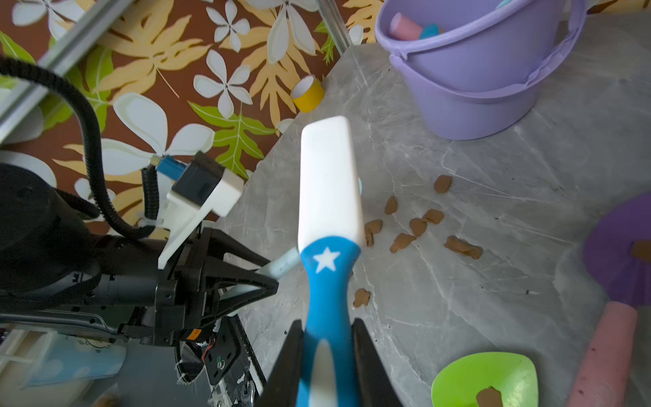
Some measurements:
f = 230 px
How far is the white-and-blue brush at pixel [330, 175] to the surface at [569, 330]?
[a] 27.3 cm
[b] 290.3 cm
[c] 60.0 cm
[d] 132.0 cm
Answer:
a
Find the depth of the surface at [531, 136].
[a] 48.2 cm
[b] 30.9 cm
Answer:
b
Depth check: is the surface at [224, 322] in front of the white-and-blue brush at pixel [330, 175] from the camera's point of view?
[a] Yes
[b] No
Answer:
b
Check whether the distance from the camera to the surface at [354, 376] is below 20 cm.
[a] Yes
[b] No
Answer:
a
